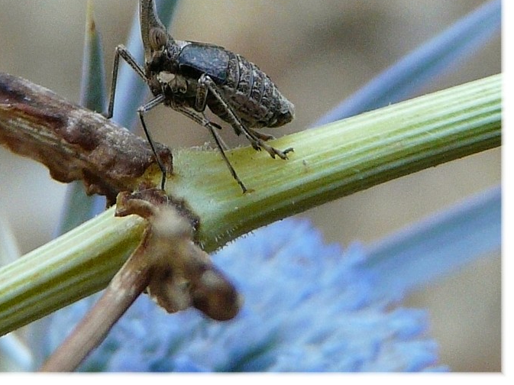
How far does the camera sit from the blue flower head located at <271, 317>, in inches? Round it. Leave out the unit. 2
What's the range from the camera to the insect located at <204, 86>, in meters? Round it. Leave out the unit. 0.04
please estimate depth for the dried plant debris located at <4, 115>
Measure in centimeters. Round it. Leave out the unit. 3
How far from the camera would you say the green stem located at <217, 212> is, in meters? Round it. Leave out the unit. 0.03
